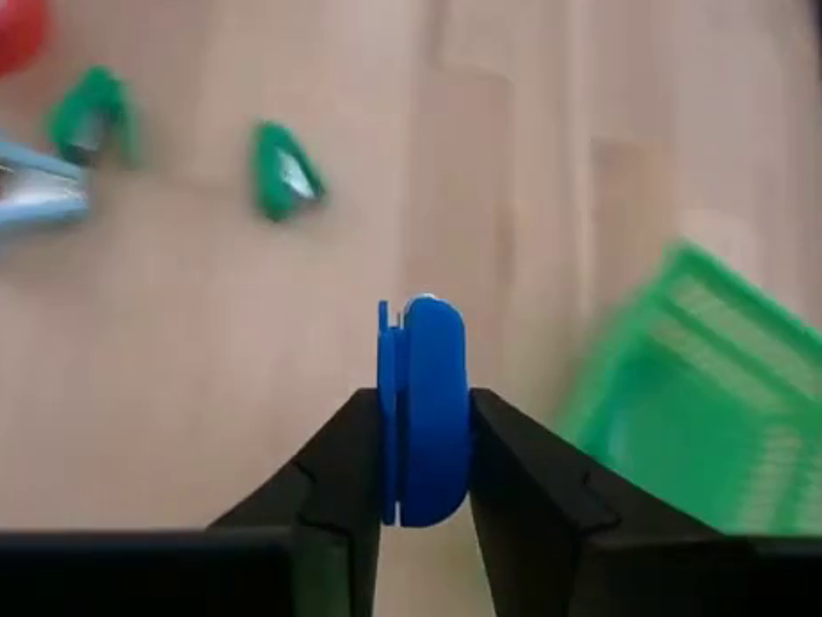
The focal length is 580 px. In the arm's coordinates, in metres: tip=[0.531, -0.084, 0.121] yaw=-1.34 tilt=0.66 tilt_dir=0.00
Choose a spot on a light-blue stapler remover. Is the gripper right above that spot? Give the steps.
Light-blue stapler remover: at (43, 201)
Going straight down, the gripper lands at: (430, 417)
Offset right in the picture ≈ -0.118 m
Offset up in the picture ≈ 0.088 m
Picture right, in the arm's axes = (cos(yaw), sin(yaw)) = (cos(-1.34), sin(-1.34)) = (0.229, -0.973)
Picture up, in the arm's axes = (-sin(yaw), cos(yaw)) = (0.973, 0.229)
Move = offset right × picture right + offset up × picture up = -0.118 × (0.229, -0.973) + 0.088 × (0.973, 0.229) = (0.059, 0.135) m
Goal = tip + move = (0.531, -0.084) + (0.059, 0.135) = (0.590, 0.051) m
Distance to move = √(0.059² + 0.135²) = 0.147 m
Lined up (within 0.02 m)? 0.147 ≥ 0.02, so no
